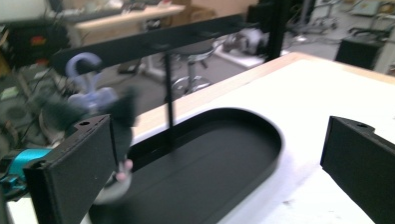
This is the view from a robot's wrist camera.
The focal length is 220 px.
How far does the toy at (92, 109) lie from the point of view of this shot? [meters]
Its depth is about 0.218 meters.
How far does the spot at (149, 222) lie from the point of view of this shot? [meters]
Its depth is about 0.254 meters.
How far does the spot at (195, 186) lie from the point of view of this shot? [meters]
Its depth is about 0.296 meters.
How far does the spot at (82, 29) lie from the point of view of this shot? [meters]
Its depth is about 1.136 meters.
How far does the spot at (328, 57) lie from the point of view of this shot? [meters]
Its depth is about 2.488 meters.
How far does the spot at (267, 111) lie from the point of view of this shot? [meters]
Its depth is about 0.448 meters.
